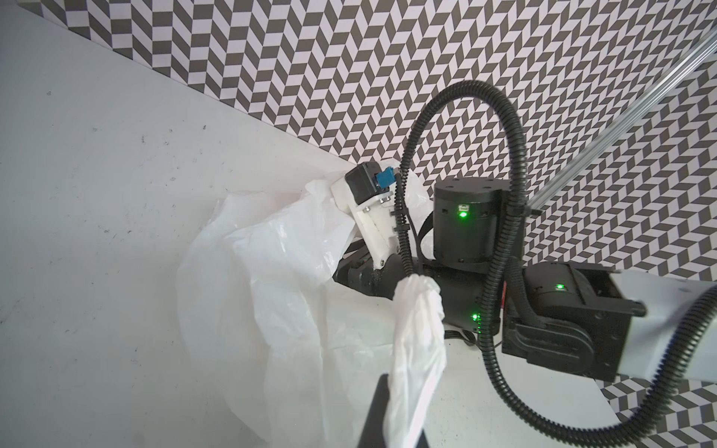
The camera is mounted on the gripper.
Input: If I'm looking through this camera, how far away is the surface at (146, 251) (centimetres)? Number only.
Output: 24.7
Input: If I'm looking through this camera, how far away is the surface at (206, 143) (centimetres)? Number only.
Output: 38.3
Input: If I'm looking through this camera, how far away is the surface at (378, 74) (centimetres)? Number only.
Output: 51.2
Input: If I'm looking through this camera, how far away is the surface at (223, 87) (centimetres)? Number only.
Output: 47.4
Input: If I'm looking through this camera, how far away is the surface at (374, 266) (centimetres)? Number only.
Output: 24.9
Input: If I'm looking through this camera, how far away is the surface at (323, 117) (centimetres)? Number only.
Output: 54.5
